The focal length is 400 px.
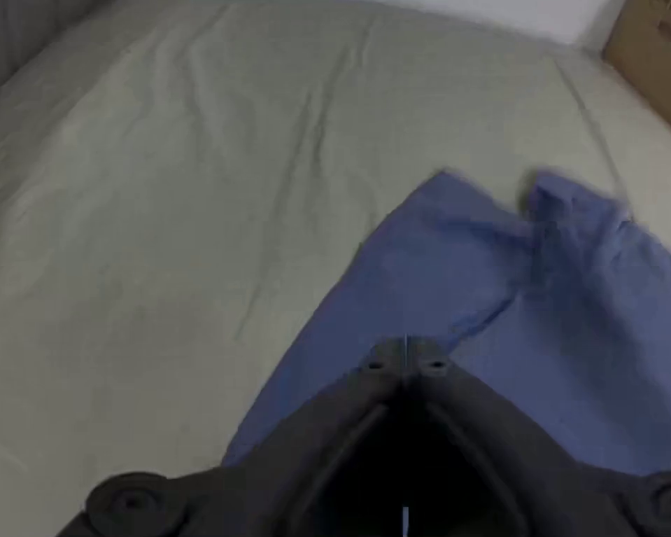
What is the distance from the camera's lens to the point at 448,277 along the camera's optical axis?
390mm

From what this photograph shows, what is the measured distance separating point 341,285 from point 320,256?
0.124 feet

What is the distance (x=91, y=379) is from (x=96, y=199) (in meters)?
0.202

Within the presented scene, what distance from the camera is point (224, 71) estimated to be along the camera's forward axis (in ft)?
1.872

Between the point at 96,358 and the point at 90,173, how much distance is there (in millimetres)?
229

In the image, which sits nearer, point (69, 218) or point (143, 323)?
point (143, 323)

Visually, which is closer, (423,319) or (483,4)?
(423,319)

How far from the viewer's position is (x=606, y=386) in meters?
0.327

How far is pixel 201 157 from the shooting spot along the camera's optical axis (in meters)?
0.451

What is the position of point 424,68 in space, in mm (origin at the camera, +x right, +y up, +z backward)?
(160, 368, -659)

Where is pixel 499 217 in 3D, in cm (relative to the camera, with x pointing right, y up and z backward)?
(19.4, 5.7, -44.4)

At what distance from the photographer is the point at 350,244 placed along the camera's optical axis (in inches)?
15.89

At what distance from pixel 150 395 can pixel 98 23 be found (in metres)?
0.777

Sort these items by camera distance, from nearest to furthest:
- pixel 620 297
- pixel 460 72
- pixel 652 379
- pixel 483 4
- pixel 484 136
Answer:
1. pixel 652 379
2. pixel 620 297
3. pixel 484 136
4. pixel 460 72
5. pixel 483 4

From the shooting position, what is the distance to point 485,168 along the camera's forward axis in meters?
0.504

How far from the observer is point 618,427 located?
302mm

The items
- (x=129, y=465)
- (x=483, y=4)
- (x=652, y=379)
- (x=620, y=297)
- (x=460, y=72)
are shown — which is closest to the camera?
(x=129, y=465)

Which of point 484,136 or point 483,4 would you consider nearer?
point 484,136

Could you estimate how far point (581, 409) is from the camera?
12.32 inches

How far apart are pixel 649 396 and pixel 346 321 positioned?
32.2 cm

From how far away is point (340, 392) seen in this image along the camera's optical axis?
93 millimetres

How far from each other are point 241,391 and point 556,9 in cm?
124.4

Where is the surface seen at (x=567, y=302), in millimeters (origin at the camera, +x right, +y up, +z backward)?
(245, -46, -382)
